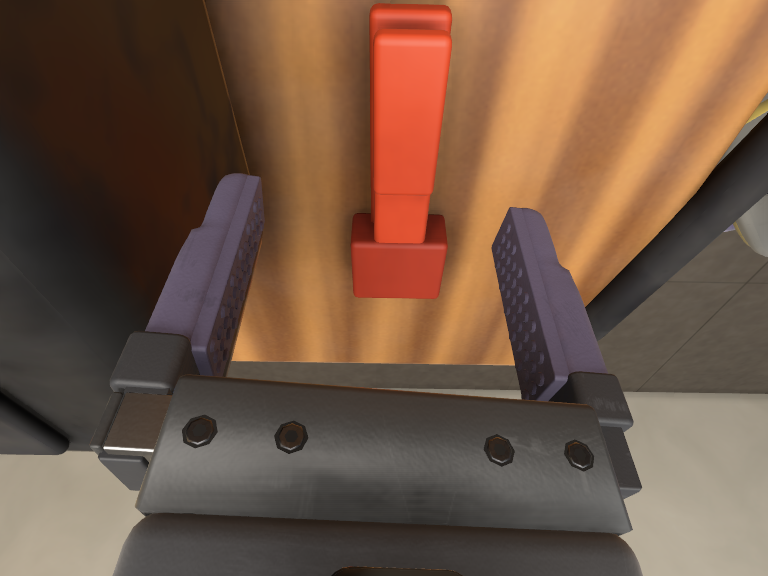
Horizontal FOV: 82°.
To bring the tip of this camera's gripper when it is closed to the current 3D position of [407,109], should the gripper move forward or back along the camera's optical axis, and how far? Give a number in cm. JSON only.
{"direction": "forward", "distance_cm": 3.2}

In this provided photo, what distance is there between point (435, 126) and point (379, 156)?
25 mm

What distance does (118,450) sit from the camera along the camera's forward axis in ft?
0.22

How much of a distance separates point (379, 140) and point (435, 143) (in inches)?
0.86

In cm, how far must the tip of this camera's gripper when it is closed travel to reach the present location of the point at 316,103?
9.1

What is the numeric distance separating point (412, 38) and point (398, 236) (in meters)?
0.10

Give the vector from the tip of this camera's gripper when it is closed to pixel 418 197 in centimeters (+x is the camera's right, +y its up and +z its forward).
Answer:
(1.6, 2.0, 7.3)

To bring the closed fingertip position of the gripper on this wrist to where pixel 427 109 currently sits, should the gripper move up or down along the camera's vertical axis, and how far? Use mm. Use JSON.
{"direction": "up", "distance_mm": 43}

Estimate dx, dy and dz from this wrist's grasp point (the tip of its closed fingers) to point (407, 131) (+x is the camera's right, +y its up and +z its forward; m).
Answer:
(0.009, 0.037, 0.038)

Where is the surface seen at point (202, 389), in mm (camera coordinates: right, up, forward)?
(-28, -15, 67)

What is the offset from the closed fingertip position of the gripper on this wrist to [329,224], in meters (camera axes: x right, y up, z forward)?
(-0.031, 0.014, 0.118)

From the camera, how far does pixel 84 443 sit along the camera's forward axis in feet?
0.49

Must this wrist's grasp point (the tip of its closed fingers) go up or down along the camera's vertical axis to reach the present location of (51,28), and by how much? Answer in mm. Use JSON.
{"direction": "up", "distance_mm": 26}

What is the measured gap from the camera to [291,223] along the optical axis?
0.25 m

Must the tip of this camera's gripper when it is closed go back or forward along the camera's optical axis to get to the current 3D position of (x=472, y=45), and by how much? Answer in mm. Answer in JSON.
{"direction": "forward", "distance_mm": 45}

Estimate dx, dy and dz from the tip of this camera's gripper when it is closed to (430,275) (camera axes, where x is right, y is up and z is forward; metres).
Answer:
(0.025, -0.015, 0.111)

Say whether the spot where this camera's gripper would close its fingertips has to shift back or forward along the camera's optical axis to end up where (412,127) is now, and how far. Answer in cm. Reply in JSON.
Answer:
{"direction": "forward", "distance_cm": 3.7}

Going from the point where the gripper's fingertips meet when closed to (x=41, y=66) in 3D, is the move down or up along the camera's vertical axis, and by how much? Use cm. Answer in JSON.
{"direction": "up", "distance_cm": 1.8}

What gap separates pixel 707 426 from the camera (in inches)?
76.42

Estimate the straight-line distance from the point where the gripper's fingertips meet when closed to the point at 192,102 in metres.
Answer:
0.07
